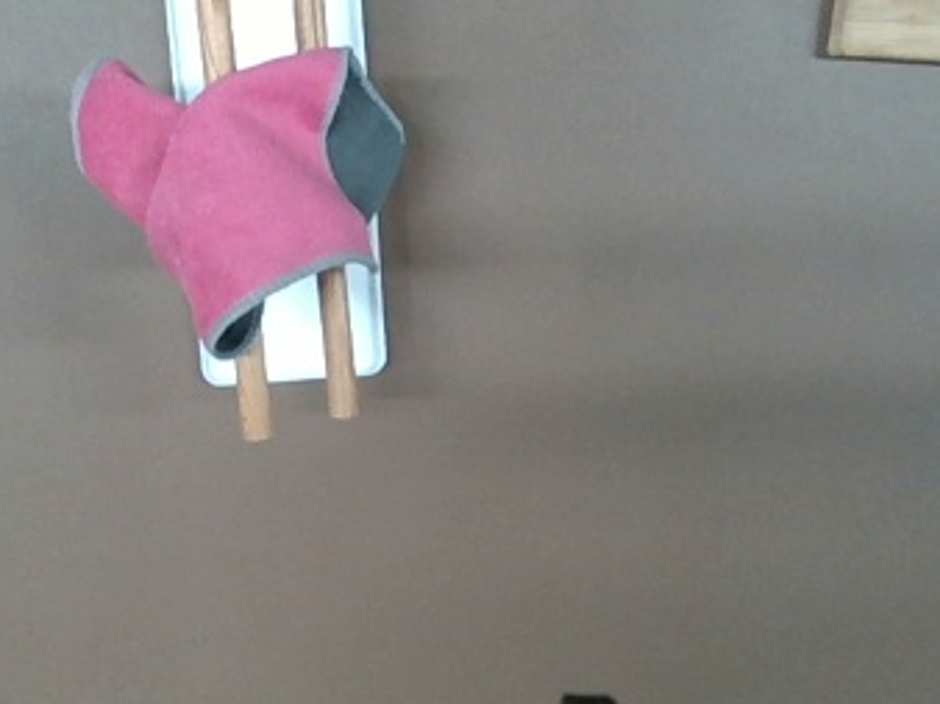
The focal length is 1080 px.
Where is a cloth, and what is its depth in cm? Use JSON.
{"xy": [257, 182], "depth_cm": 45.6}
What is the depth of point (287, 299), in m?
0.60
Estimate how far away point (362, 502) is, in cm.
64.5
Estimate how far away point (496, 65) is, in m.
0.60
